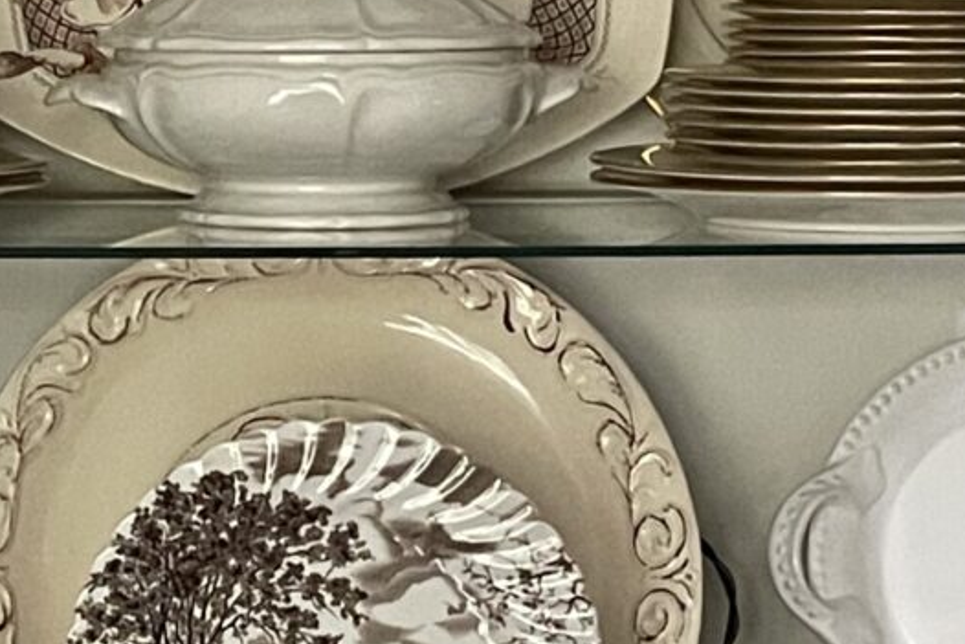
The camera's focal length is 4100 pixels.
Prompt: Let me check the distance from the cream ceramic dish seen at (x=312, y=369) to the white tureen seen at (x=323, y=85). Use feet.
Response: 1.0

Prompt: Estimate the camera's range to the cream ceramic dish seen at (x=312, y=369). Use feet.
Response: 7.1

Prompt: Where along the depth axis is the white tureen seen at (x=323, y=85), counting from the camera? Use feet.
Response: 6.2

